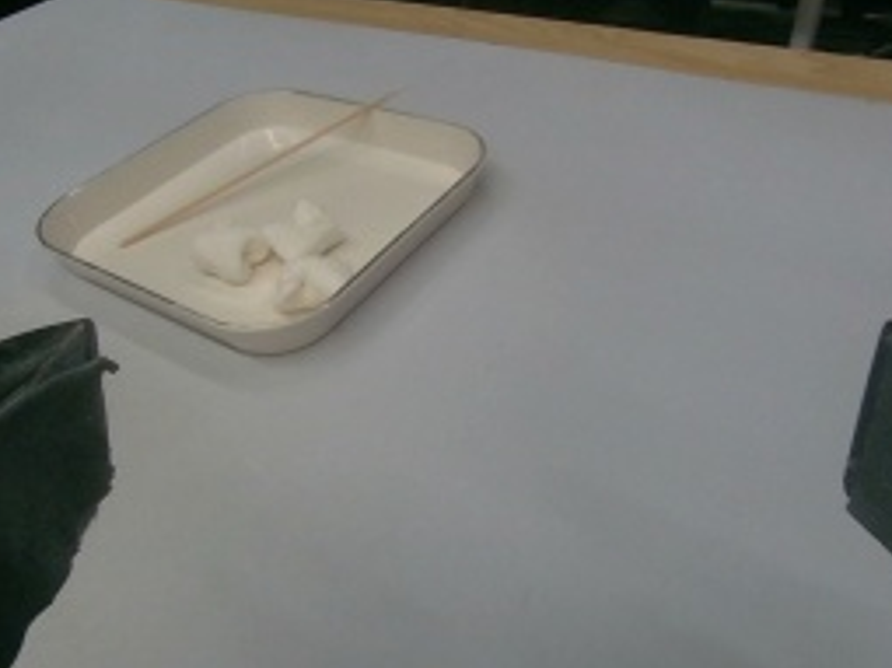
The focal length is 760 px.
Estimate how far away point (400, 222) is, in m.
0.31
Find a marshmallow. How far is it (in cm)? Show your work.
Pixel: (232, 246)
Edge pixels: (194, 253), (267, 253)
Apparent span = 267 - 194 = 73 px
Physical span ≈ 2.9 cm
Depth = focal length × physical span / apparent span = 760 × 2.9 / 73 = 30.2 cm
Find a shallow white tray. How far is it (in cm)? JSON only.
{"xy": [390, 173], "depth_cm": 34.4}
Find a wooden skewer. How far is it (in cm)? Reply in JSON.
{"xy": [271, 159], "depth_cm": 36.7}
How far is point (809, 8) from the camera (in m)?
1.49
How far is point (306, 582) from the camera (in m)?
0.19
